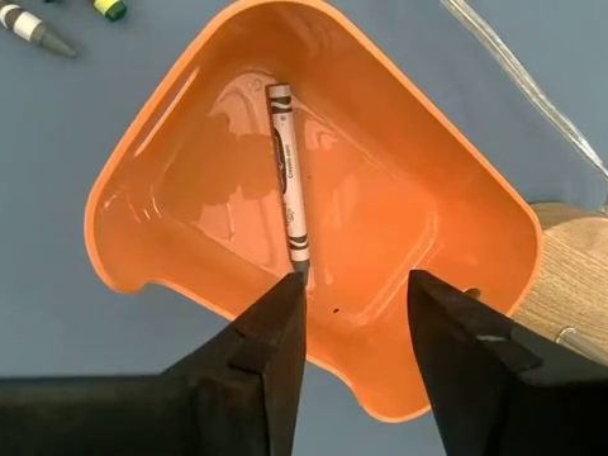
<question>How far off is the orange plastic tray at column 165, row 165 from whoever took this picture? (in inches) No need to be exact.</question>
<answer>7</answer>
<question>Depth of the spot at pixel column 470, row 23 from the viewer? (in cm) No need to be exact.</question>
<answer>19</answer>
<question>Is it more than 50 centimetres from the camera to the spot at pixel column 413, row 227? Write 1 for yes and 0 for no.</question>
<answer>0</answer>
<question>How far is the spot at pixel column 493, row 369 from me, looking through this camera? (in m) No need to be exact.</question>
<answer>0.06</answer>
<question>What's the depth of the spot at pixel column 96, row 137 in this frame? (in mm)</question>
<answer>161</answer>
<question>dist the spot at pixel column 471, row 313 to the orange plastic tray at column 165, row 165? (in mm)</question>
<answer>132</answer>
